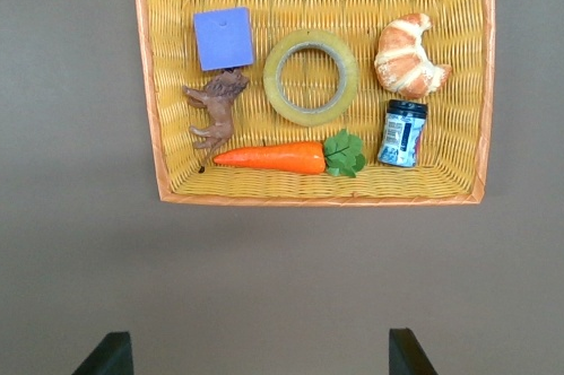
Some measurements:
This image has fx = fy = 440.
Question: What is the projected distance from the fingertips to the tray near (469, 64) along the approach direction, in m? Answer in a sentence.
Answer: Along where the gripper points, the separation between its tips and the tray near (469, 64) is 0.361 m.

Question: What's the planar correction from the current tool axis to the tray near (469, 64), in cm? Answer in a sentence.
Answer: Aligning the claw with the tray near (469, 64) in the gripper's frame takes 22.2 cm right and 15.1 cm up.

